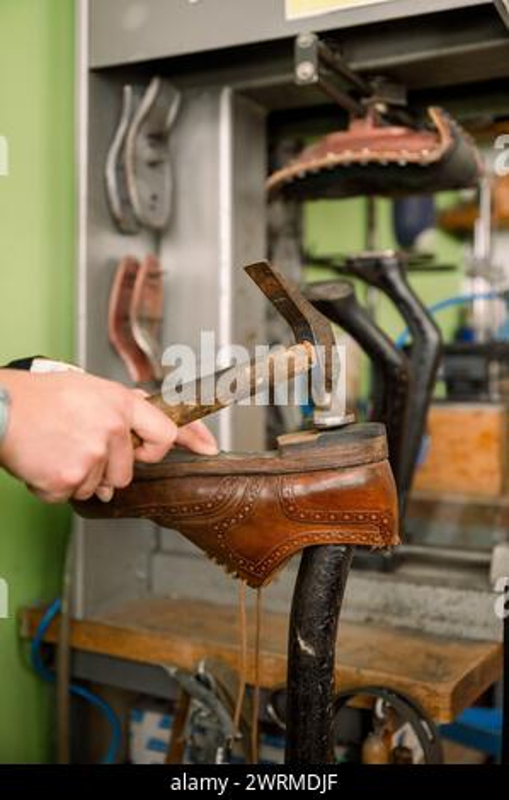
Tell me: the brown leather upper at (269, 499) or the wooden workbench at (358, 649), which is nearer the camera?
=> the brown leather upper
please estimate depth for the hammer at (271, 365)
=> 1.18 m
How far away from the viewer does the point at (211, 600) sit?
=> 1.65 m
What distance is the point at (154, 659) from the camera at?
=> 1.49 m
Guess how far the point at (133, 148) is from the lens.
=> 1.64 m
Looking at this photo, what's the depth of the point at (92, 329)?
=> 1.60 m
